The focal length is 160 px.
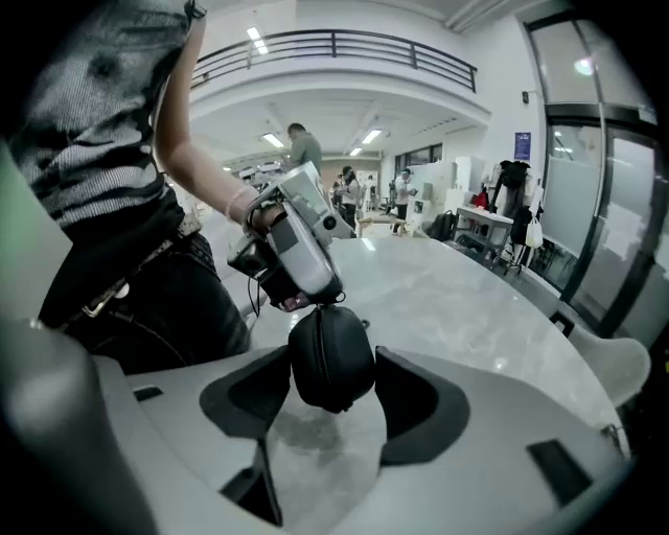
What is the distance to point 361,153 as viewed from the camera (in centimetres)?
451.8

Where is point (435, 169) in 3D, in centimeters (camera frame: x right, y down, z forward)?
(225.4, -227.1, 277.5)

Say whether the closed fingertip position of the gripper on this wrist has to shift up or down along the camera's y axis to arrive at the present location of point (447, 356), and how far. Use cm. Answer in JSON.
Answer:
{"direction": "down", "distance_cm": 7.7}

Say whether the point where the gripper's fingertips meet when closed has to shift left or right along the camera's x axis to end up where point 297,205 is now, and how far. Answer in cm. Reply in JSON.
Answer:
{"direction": "left", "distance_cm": 3.3}

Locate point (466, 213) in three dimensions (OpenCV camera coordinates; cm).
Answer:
(174.6, -76.9, 163.8)

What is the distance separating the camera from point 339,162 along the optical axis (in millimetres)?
4714

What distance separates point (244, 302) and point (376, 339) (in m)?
0.774

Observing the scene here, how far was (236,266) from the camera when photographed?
17.2cm

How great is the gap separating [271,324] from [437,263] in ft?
1.604

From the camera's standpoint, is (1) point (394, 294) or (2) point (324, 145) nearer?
(1) point (394, 294)

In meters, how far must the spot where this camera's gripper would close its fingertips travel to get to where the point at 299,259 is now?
0.064

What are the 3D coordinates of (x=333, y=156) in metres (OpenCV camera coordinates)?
(0.014, -3.929, 4.635)

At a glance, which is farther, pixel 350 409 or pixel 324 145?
pixel 324 145

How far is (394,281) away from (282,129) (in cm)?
420.1

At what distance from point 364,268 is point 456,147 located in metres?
4.109

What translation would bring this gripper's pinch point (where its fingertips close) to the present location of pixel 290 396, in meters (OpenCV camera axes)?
(-0.048, 0.105, 0.060)

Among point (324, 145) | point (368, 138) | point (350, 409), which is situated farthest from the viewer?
point (324, 145)

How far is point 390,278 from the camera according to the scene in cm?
38.9

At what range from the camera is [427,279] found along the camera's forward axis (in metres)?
0.376

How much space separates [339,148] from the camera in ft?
14.948

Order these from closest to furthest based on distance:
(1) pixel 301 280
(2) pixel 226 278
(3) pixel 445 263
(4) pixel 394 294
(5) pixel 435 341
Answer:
(1) pixel 301 280, (5) pixel 435 341, (4) pixel 394 294, (3) pixel 445 263, (2) pixel 226 278

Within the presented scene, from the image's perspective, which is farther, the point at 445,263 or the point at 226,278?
the point at 226,278

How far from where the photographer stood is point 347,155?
457.9 centimetres

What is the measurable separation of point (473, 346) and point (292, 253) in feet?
1.014

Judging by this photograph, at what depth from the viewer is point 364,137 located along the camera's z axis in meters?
3.426

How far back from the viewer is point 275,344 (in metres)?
0.236

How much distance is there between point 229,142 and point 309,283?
4980 millimetres
